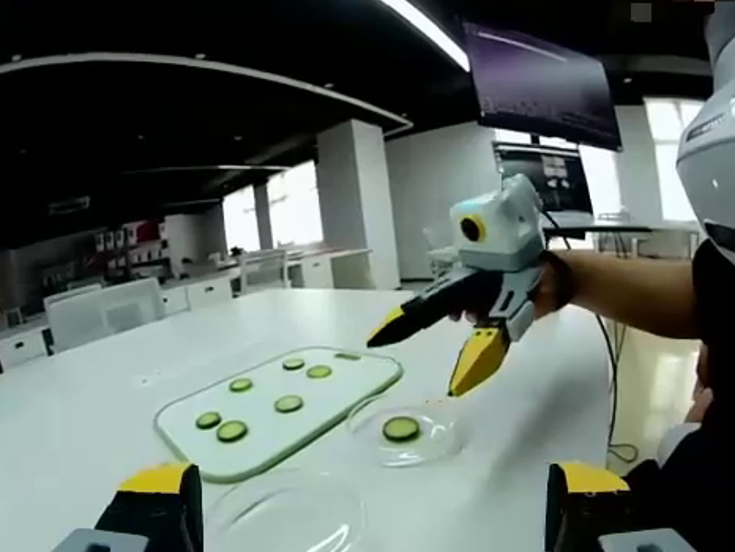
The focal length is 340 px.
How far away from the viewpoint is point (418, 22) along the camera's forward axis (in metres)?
2.038

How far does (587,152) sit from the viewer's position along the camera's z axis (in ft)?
11.458

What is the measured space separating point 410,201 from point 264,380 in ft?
16.754

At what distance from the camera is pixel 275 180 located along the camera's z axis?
5920 millimetres

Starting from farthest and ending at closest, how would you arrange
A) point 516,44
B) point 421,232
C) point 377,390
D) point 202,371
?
point 421,232 > point 516,44 > point 202,371 > point 377,390

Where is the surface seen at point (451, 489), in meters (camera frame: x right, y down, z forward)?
(0.060, 0.149, 0.195)

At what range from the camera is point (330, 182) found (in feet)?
15.706

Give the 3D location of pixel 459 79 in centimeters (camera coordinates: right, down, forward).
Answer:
(115.0, -253.4, 362.1)

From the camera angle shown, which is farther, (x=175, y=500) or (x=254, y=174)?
(x=254, y=174)

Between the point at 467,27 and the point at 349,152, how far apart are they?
3934mm

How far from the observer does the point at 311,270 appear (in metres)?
3.273

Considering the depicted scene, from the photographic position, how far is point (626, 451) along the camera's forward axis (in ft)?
3.186

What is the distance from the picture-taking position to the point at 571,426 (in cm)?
23.4

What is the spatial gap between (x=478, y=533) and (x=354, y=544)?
77 mm

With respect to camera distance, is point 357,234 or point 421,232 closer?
point 357,234

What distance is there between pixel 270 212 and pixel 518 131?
18.801ft

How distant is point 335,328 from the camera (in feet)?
2.148

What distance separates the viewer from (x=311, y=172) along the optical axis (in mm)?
5597

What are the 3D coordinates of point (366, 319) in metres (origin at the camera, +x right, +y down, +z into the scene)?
(-0.002, 0.090, 0.692)

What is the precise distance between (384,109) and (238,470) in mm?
4768

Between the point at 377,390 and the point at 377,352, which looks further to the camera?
the point at 377,352

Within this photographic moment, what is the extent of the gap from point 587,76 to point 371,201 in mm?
3901

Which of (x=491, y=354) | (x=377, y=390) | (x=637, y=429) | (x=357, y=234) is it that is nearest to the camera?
(x=491, y=354)
